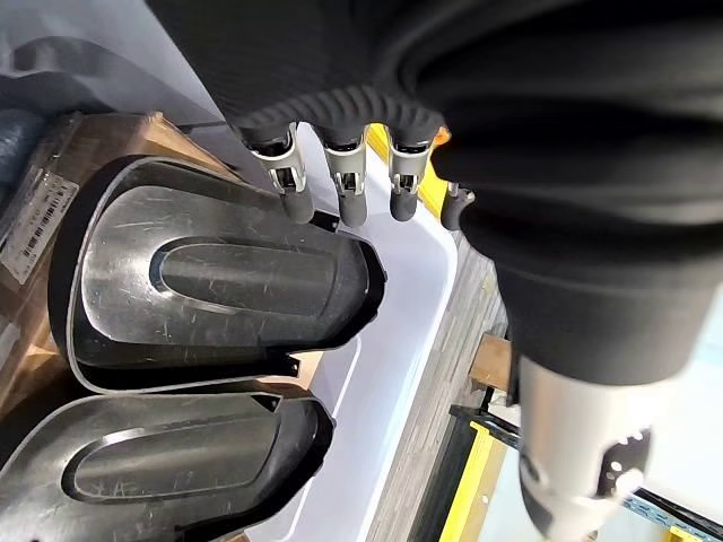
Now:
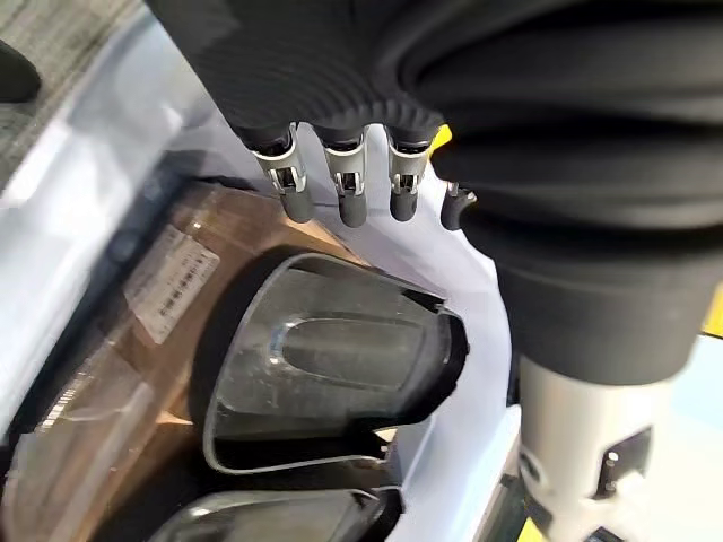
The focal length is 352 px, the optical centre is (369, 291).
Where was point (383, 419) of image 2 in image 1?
[303, 347]
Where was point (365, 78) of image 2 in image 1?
on the gripper
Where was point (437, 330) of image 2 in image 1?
[350, 258]
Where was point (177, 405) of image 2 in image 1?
[45, 339]
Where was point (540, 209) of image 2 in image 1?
on the gripper
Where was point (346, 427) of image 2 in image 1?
[258, 355]
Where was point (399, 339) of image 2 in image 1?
[309, 267]
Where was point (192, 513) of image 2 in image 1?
[70, 437]
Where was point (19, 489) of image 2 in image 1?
out of view
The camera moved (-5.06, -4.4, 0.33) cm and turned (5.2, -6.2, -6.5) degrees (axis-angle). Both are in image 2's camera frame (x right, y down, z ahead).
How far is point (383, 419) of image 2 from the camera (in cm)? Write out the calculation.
Match in image 1: (303, 347)
Lens distortion: small
Without the rotation = (303, 347) rotated by (-5.2, 6.2, 6.5) degrees = (333, 373)
Parallax in x = 333 - 383 = -50 px
Pixels from centre = 333 - 369 = -36 px
Depth = (focal length × move right - pixels from centre × move ahead) / parallax = (352 × (-5.06) - (-36) × 0.33) / (-50) = (-1781.12 - (-11.88)) / (-50) = -1769.24 / (-50) = 35.4 cm
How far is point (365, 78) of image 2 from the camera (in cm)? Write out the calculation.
Match in image 1: it moves with the camera, so can't triangulate
Estimated depth ≈ 6.8 cm
